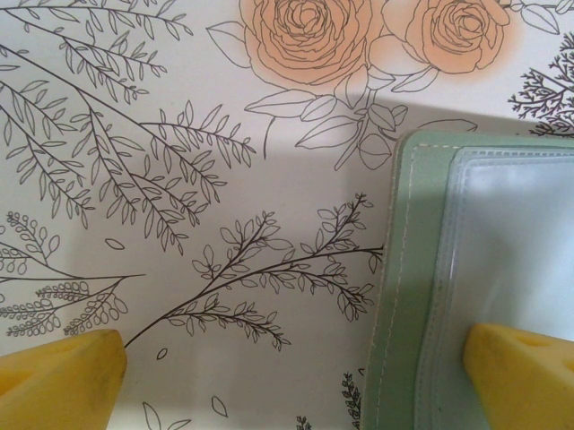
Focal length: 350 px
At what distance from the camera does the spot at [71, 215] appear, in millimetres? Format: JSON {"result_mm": 98}
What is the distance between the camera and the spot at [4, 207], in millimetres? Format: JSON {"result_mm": 98}
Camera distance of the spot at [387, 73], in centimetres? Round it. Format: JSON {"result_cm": 10}
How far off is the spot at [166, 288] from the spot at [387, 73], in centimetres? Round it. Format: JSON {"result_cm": 9}
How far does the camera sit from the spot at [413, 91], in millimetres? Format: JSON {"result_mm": 97}
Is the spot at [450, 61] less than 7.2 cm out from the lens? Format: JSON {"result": false}
